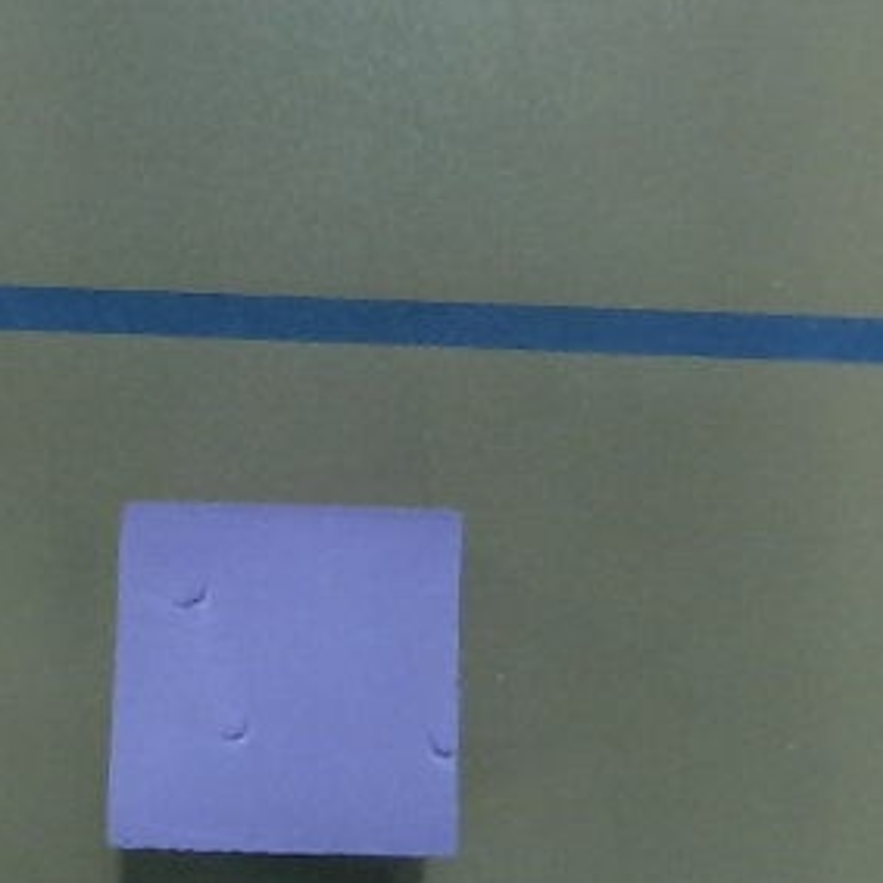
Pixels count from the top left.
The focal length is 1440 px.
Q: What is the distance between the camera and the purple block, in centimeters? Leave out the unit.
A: 25.5
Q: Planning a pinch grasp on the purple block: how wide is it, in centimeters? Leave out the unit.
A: 6.0
